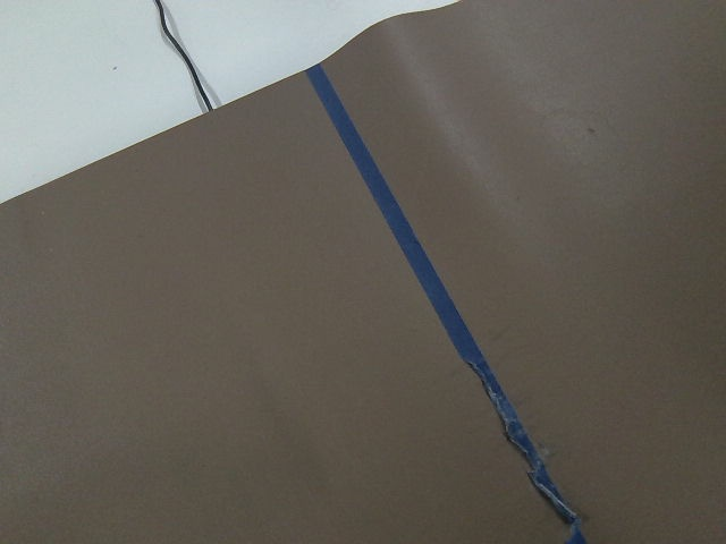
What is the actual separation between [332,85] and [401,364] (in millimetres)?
174

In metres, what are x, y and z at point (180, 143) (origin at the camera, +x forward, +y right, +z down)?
(0.320, -0.111, -0.080)

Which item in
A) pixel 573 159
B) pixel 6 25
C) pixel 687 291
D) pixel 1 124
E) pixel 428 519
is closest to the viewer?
pixel 428 519

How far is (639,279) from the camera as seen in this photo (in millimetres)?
270

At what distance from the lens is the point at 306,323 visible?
0.915 feet

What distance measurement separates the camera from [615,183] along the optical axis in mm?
287

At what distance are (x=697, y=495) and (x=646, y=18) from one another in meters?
0.270

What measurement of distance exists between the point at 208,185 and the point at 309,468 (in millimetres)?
169

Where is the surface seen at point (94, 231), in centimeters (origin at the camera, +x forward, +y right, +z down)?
(30.7, -15.6, -2.5)

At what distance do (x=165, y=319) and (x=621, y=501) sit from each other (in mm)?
243

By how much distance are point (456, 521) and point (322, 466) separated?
6.7 cm

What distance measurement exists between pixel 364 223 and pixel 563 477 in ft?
0.528

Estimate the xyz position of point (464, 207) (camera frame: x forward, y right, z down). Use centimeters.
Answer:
(29.0, 5.6, -3.7)

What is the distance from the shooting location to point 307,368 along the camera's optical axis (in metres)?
0.271

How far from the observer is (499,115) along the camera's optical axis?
306mm

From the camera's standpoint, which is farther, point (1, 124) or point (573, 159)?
point (1, 124)

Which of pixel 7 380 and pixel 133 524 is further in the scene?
pixel 7 380

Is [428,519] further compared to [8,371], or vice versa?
[8,371]

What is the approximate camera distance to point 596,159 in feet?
0.961

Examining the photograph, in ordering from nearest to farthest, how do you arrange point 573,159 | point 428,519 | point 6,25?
1. point 428,519
2. point 573,159
3. point 6,25

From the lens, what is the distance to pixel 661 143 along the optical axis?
0.958 feet

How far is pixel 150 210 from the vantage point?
0.308 m

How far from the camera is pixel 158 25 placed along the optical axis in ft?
1.582
